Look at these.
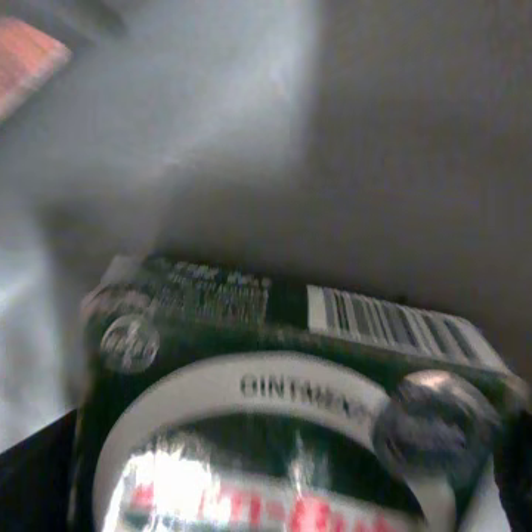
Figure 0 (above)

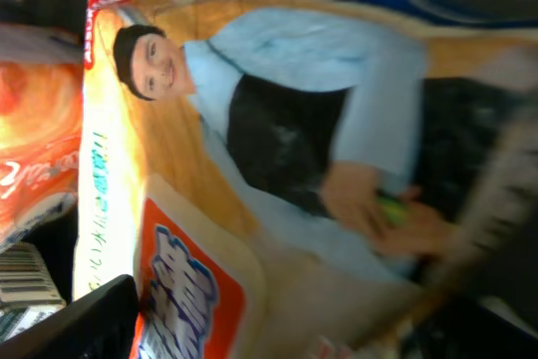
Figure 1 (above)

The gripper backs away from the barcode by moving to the right.
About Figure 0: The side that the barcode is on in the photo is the right.
